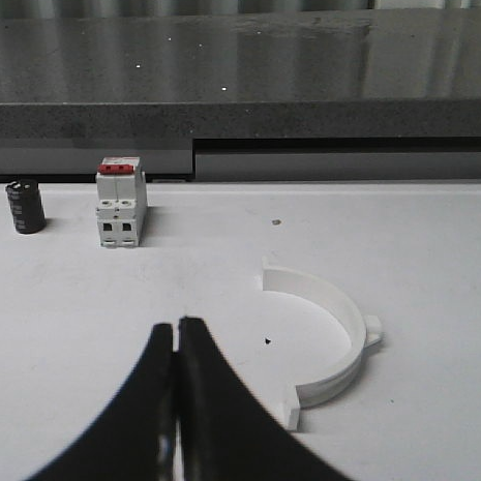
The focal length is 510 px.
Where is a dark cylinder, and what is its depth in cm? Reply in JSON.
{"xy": [24, 193], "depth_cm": 47.6}
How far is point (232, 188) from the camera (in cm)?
56.5
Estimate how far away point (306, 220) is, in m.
0.498
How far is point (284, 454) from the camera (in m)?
0.065
